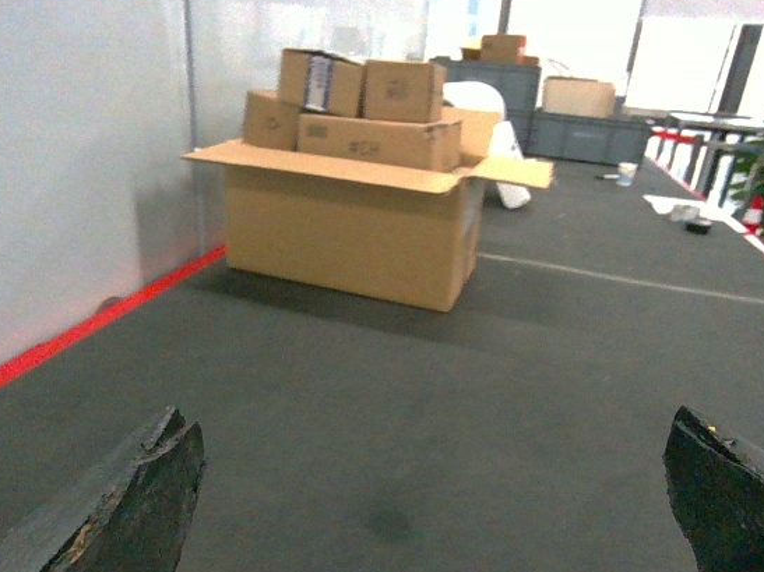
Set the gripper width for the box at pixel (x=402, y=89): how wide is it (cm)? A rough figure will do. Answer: 13
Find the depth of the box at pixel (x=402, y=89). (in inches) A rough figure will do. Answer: 38
